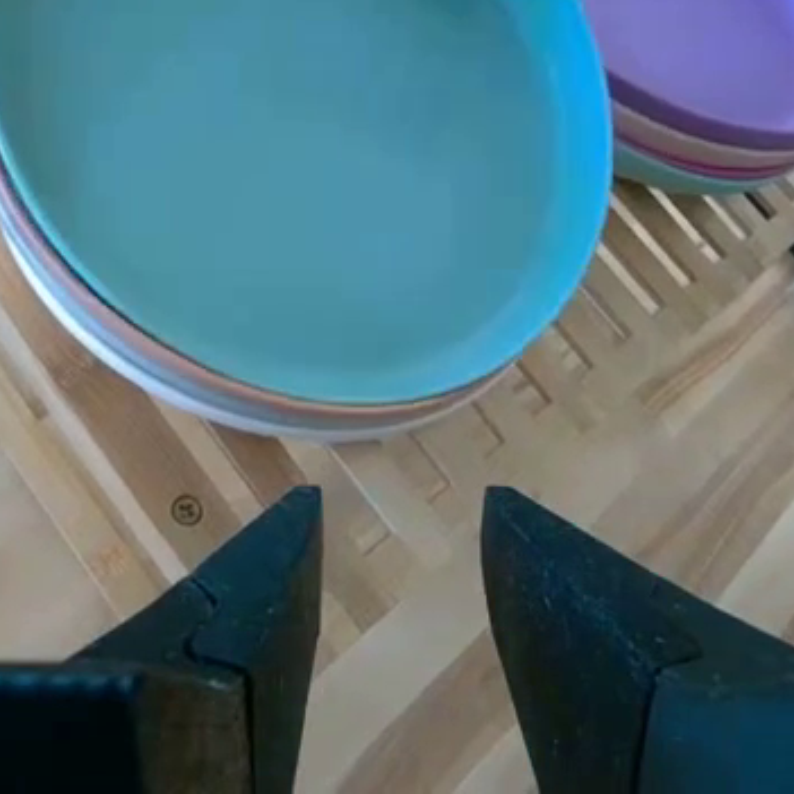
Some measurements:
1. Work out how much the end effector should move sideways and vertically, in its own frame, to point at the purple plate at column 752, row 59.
right: 173 mm, up: 86 mm
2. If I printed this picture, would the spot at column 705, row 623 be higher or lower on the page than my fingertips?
lower
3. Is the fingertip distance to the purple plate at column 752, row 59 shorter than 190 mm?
no
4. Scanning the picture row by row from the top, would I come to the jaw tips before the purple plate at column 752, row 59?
no
